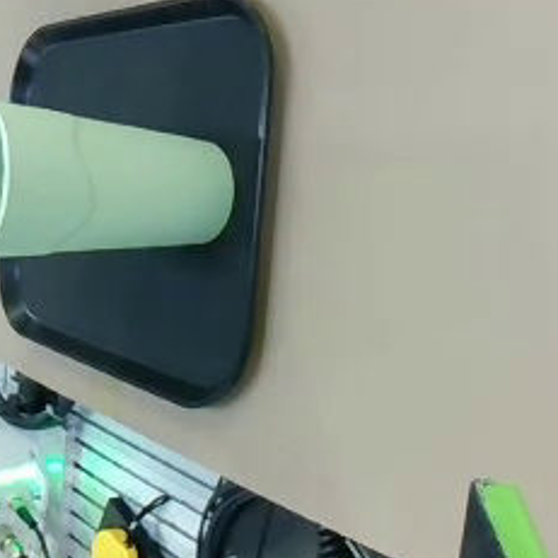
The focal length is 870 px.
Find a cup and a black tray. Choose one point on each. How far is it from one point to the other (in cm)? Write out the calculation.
Cup: at (37, 179), depth ≈ 44.0 cm
Black tray: at (160, 320), depth ≈ 59.8 cm
Offset across the image ≈ 9.8 cm
Depth offset = 59.8 − 44.0 = 15.8 cm
Total distance = √(offset across the image² + depth offset²) = √(9.8² + 15.8²) = 18.6 cm
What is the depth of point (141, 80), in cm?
62.0
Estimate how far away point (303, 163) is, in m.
0.493
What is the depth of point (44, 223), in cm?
45.3
